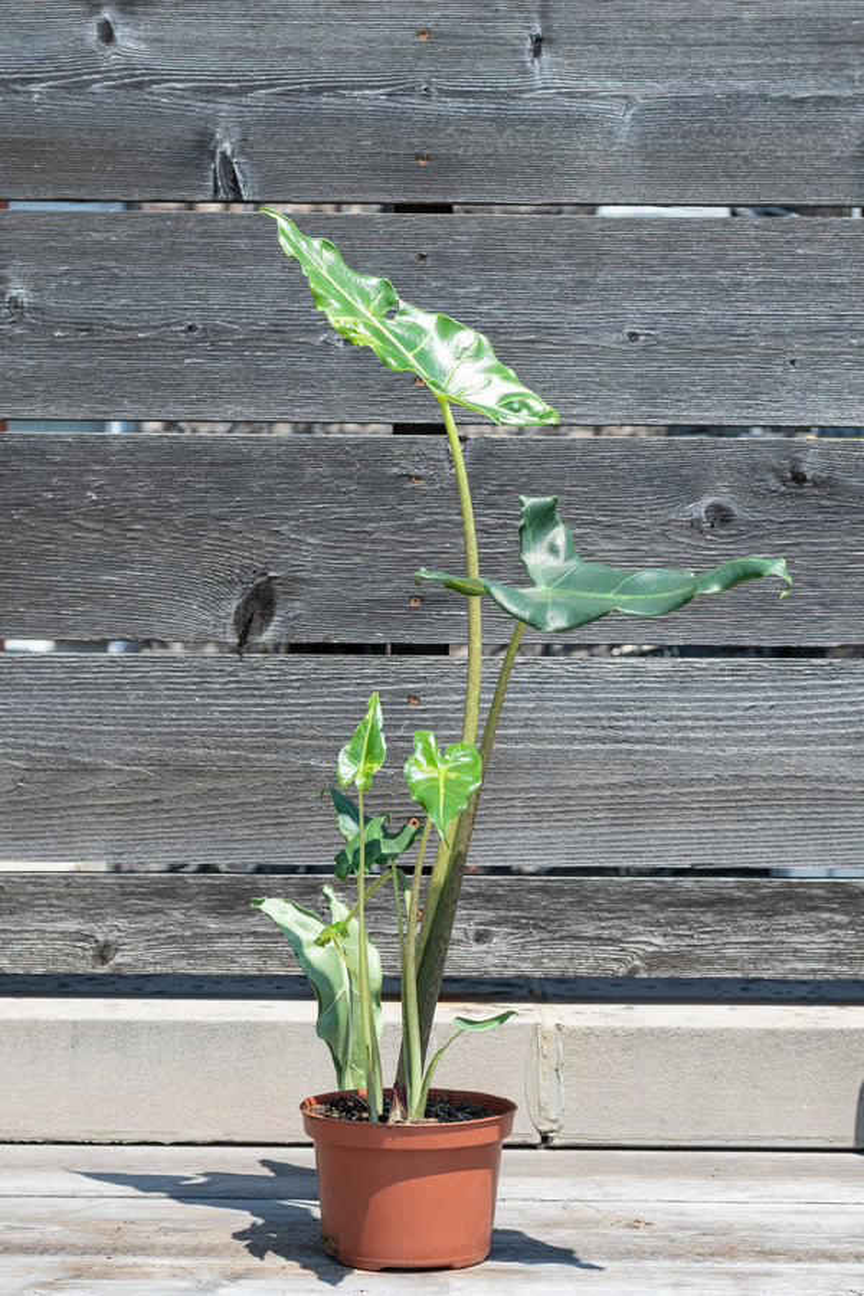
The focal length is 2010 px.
Question: In three-dimensional space, how far apart are the potted plant at pixel 425,1129 and the green stem at pixel 471,651? Roughly is fine. Tell me briefly.
Answer: About 1ft apart.

Question: Estimate the distance between the camera and the terracotta plastic pot at pixel 409,1185. Roughly is fine. Tell me briefly.
Answer: Roughly 5ft.

Question: Where along the depth axis is the green leaf at pixel 594,582, counting from the camera? Roughly is fine. Tell me briefly.
Answer: Around 5ft.

Question: How far off is the spot at pixel 287,2 from the pot rim at pixel 409,1132? Roughly is fine. Tell me briefly.
Answer: Somewhere around 3ft.

